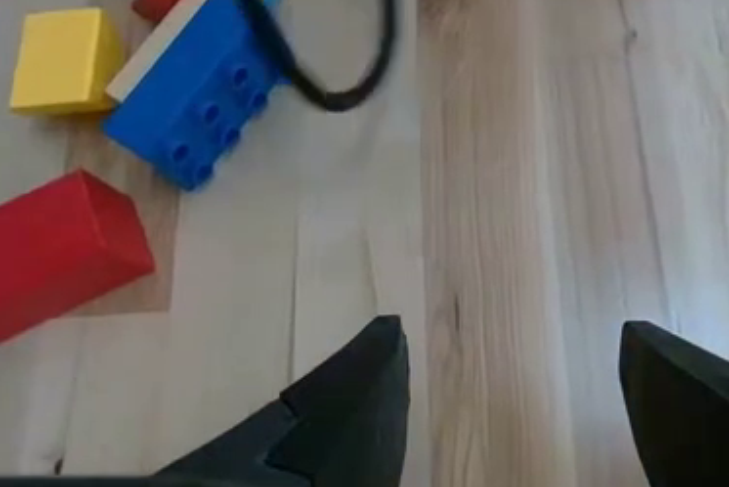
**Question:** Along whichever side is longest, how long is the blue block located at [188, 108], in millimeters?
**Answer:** 53mm

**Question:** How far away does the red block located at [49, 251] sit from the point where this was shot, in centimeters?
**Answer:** 19.4cm

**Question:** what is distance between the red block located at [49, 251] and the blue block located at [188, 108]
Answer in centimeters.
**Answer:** 6.1cm

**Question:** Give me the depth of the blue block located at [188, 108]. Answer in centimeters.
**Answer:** 20.5cm

